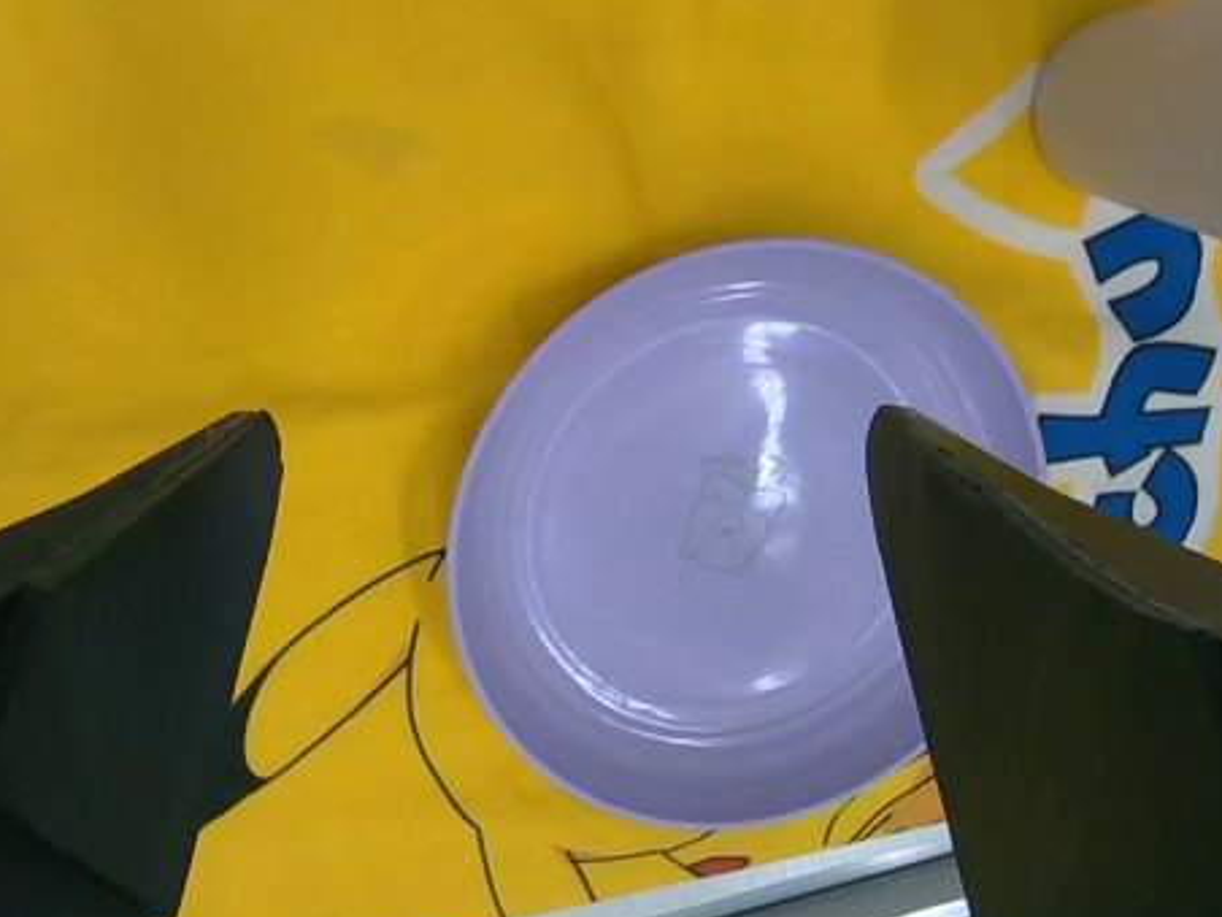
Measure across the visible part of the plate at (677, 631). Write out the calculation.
True size: about 19.7 cm
Opposite edges: (608, 808), (848, 246)
Size in pixels = sqrt((848 - 608)^2 + (808 - 246)^2) = 611 px
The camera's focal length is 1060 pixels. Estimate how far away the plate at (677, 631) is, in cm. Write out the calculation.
Distance = focal length * true size / size in pixels = 1060 * 19.7 / 611 = 34.2 cm
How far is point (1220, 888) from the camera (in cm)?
7.0
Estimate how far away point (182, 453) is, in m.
0.127
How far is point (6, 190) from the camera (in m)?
0.294
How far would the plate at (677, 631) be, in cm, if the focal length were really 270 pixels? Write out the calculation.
Distance = focal length * true size / size in pixels = 270 * 19.7 / 611 = 8.7 cm
